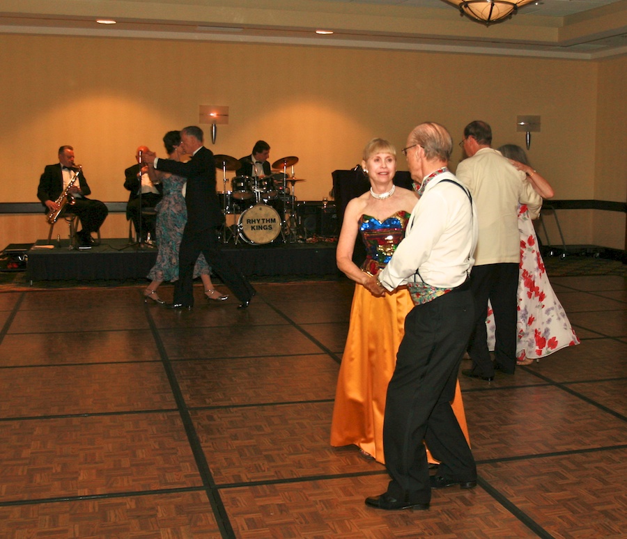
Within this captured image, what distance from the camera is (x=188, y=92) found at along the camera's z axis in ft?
34.3

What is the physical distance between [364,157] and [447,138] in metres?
0.67

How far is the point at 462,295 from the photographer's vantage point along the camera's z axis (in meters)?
2.77

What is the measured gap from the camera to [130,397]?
436cm

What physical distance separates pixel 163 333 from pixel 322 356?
1.43m

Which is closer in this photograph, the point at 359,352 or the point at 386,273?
the point at 386,273

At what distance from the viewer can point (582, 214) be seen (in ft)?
39.9

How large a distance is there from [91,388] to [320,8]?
6.15 meters

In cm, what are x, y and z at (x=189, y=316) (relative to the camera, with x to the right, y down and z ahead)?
(-110, 41, 668)

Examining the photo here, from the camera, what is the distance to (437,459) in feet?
10.3

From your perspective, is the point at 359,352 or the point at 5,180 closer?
the point at 359,352

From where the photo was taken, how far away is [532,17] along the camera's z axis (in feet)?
32.3

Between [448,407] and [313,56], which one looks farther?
[313,56]

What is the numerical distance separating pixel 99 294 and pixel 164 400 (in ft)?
12.2

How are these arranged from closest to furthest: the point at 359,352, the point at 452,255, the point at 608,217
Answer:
the point at 452,255, the point at 359,352, the point at 608,217

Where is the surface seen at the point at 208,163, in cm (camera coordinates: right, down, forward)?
(-89, -91, 647)

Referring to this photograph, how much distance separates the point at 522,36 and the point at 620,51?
6.42 feet

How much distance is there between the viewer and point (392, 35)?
971 centimetres

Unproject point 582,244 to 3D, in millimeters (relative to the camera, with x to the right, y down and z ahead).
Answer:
(4311, -408, 12180)

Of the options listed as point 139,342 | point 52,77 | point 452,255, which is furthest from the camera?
point 52,77

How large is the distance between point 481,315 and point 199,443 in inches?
72.2

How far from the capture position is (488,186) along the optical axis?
436 cm

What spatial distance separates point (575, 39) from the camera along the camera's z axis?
9.89m
